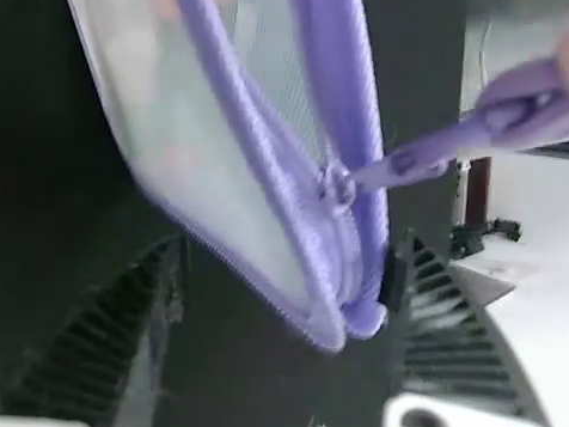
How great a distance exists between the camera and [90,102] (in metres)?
0.284

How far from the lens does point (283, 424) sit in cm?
43.3

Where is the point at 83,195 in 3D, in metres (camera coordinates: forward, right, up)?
(0.292, -0.111, 0.010)

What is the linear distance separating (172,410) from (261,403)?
0.254 ft

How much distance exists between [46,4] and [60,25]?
0.012 metres

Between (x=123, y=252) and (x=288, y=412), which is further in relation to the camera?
(x=288, y=412)

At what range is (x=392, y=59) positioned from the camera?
1.451 feet

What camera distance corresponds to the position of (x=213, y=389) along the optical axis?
0.379 m

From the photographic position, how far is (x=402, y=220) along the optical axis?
490mm

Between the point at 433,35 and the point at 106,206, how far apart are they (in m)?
0.324

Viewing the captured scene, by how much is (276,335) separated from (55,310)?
0.171 m

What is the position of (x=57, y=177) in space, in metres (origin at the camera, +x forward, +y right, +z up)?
(0.281, -0.121, 0.019)

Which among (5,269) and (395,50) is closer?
(5,269)

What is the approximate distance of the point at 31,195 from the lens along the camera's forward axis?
0.273 m

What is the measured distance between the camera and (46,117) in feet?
0.889

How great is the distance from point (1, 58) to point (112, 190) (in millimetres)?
91

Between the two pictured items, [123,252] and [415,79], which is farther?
[415,79]

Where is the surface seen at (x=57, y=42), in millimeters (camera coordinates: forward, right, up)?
(267, -117, 88)

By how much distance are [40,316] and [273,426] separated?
0.695ft

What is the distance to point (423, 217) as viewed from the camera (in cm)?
51.1

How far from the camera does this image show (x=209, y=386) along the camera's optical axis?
1.238ft
